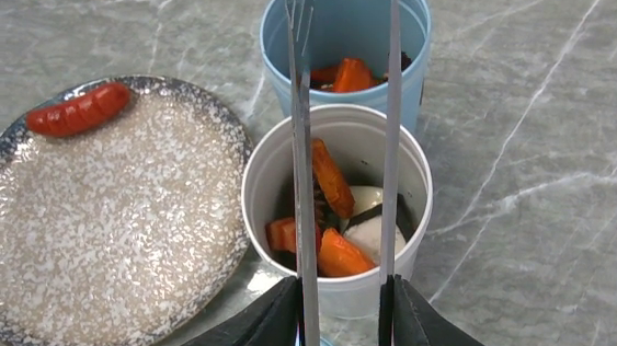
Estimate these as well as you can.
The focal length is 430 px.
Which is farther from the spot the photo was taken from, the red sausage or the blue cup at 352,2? That's the red sausage.
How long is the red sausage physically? It comes to about 9.4 cm.
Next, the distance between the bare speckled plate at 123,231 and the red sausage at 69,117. About 12.0 cm apart.
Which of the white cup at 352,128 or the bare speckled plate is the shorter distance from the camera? The white cup is nearer the lens.
